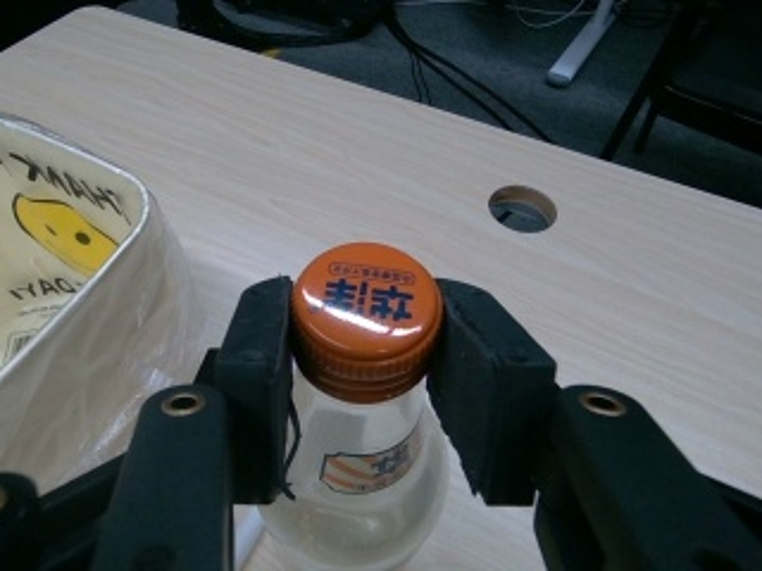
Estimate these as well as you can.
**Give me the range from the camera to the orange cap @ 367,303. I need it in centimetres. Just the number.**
9.0

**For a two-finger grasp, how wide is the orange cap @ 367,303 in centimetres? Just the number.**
2.4

